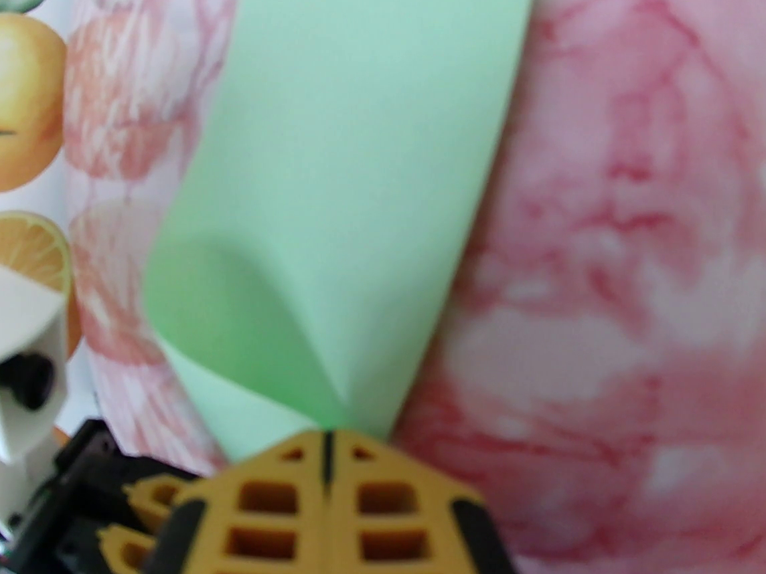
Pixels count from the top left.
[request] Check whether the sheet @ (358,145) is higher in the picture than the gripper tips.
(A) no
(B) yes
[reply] B
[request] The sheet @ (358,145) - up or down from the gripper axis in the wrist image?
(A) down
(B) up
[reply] B
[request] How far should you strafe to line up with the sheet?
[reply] 0.1 inches right
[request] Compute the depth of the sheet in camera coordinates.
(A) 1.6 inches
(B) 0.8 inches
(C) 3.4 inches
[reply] C
